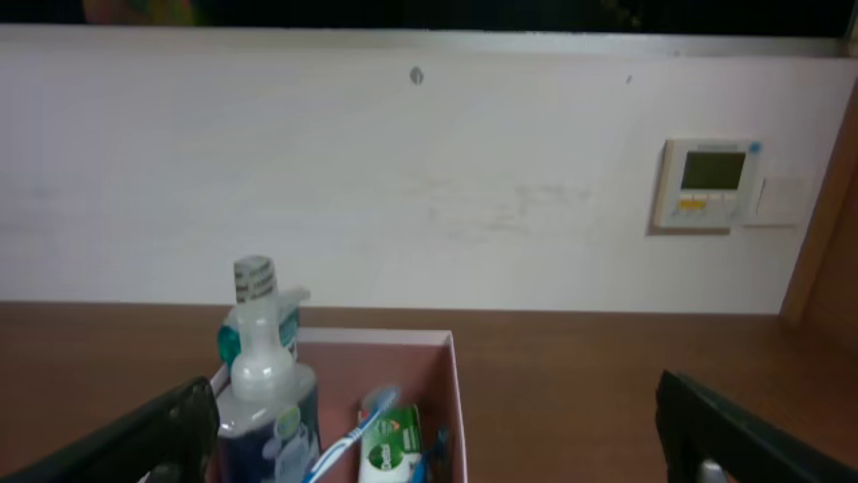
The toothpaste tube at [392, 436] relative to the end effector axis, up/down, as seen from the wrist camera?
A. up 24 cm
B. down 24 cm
B

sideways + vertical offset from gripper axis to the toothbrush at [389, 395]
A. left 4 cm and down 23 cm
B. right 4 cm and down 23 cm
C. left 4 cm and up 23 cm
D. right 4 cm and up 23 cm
A

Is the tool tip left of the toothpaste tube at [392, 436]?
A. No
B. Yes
A

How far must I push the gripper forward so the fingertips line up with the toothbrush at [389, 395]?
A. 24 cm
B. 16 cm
A

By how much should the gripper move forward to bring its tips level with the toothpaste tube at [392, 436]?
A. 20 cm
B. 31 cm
A

